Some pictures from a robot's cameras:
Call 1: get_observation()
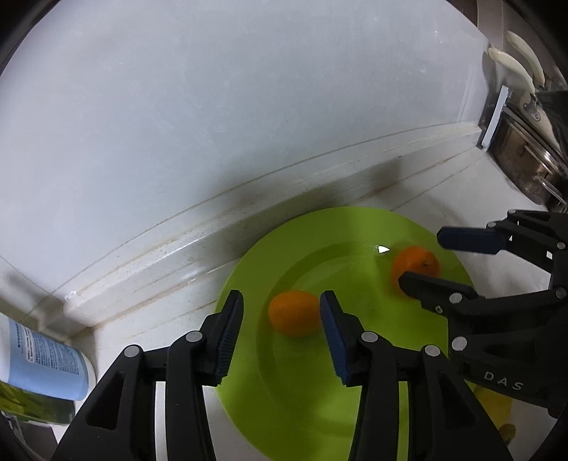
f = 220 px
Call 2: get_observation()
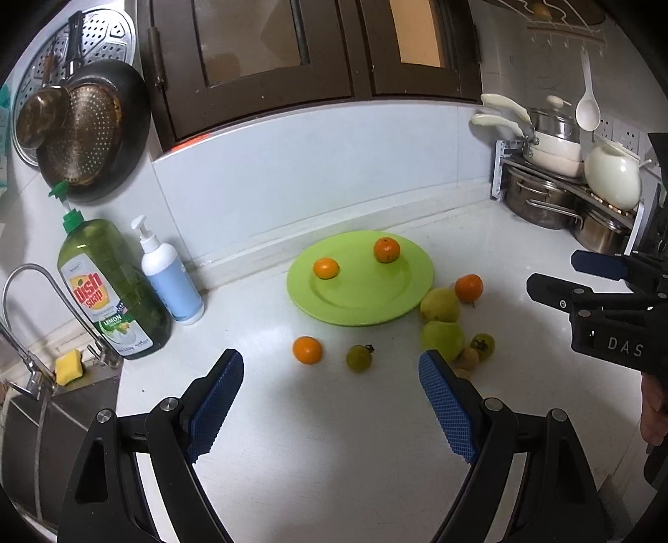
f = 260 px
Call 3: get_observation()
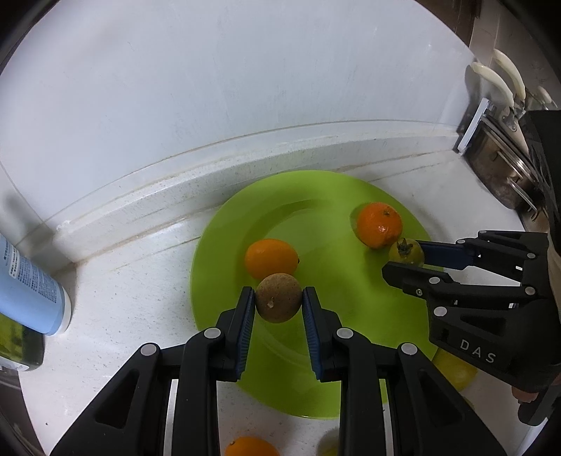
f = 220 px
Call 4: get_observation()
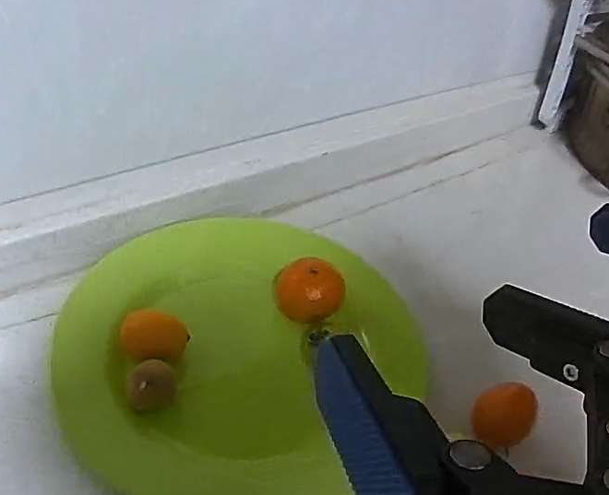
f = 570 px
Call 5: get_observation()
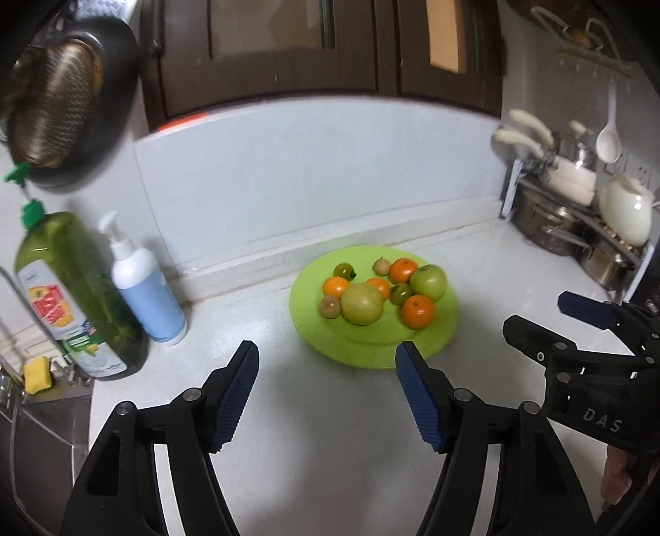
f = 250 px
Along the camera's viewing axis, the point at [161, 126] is 24.5 centimetres out.
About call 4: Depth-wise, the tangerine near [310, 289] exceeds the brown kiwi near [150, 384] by 5.9 centimetres.
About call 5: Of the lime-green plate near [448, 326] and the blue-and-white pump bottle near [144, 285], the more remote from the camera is the lime-green plate.
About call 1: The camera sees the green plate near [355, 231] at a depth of 18.0 centimetres.
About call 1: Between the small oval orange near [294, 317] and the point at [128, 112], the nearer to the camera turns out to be the point at [128, 112].
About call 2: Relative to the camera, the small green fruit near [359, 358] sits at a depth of 26.1 centimetres.
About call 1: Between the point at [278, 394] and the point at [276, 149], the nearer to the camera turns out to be the point at [278, 394].
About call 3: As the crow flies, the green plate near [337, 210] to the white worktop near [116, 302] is 22.9 centimetres.
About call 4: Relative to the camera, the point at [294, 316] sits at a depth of 35.0 centimetres.
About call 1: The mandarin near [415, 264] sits 13.3 centimetres from the camera.
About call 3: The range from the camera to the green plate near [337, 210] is 20.4 centimetres.
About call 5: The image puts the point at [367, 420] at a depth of 21.5 centimetres.
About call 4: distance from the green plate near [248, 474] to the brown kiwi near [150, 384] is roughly 7.0 centimetres
